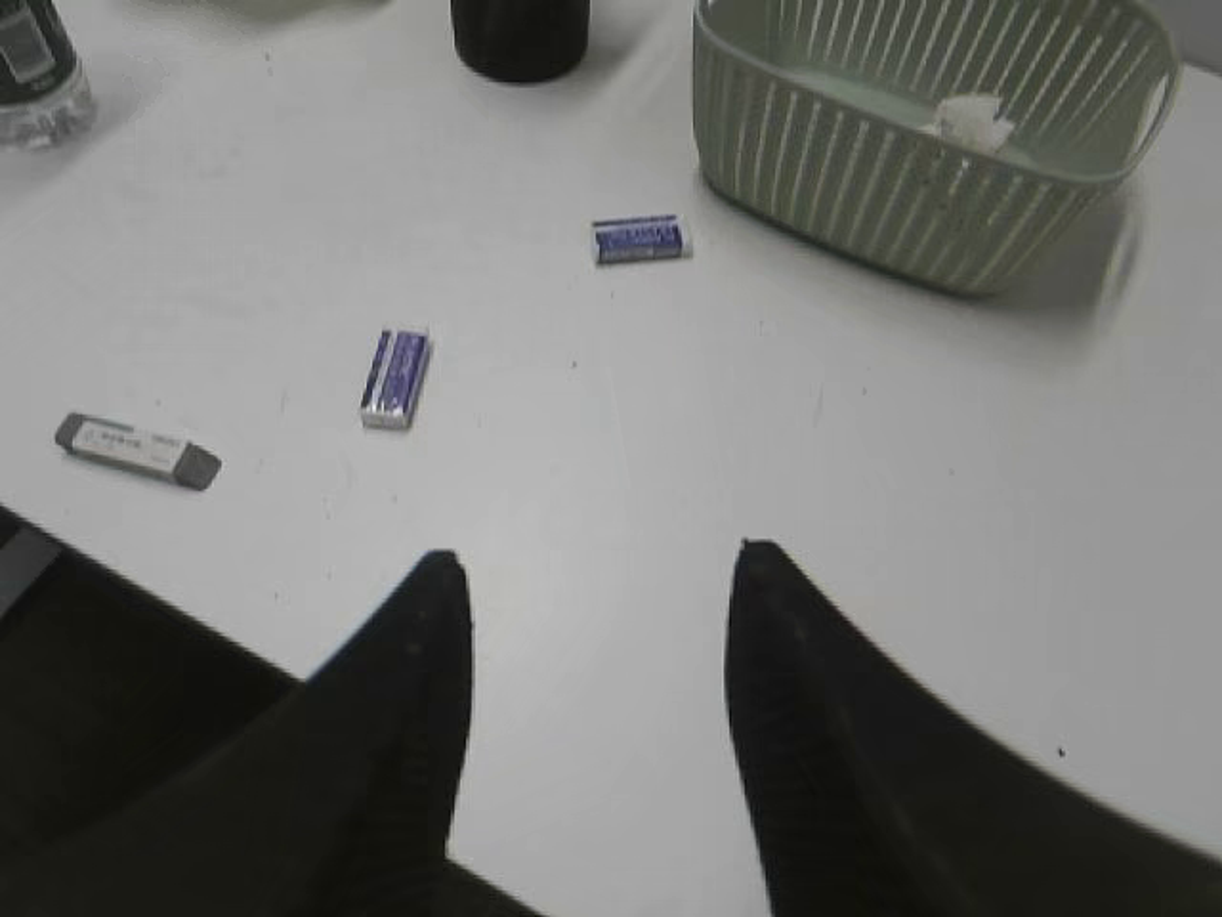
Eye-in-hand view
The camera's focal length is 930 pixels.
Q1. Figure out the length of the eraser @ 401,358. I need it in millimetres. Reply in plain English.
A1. The span of the eraser @ 401,358 along its longest direction is 45 millimeters.

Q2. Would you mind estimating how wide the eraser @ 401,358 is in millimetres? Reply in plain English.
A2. The eraser @ 401,358 has a width of 22 millimeters.

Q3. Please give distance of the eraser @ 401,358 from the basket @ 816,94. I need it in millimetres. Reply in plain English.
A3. distance from the eraser @ 401,358 to the basket @ 816,94 is roughly 207 millimeters

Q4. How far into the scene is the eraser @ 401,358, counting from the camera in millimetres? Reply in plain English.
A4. The camera's distance to the eraser @ 401,358 comes out to 403 millimeters.

